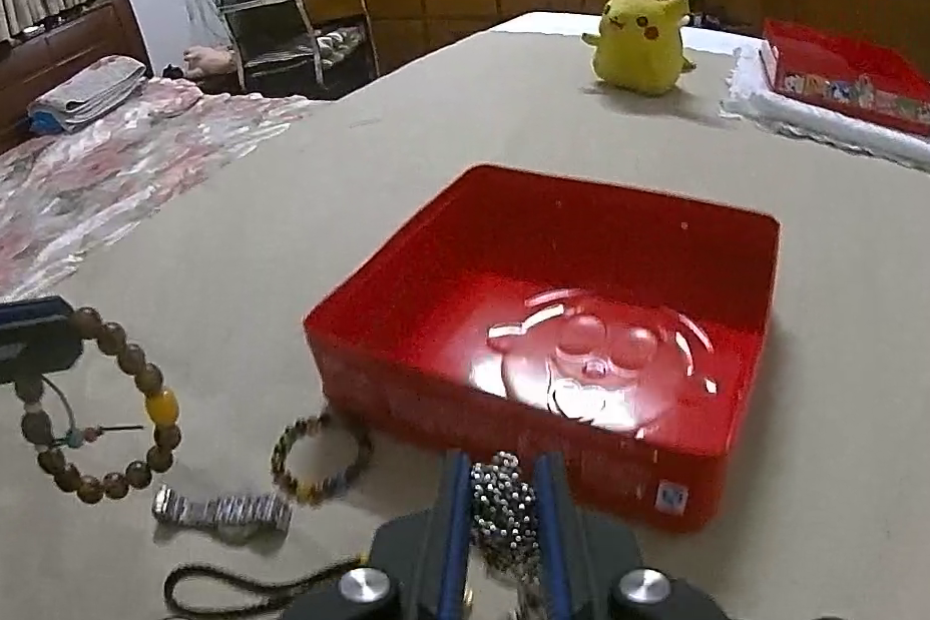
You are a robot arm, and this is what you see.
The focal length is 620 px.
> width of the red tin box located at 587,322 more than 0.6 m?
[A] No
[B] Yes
A
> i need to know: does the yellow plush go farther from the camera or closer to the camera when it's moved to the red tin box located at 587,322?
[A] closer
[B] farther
A
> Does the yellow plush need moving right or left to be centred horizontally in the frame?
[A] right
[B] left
B
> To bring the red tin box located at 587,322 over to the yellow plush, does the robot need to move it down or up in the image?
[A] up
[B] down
A
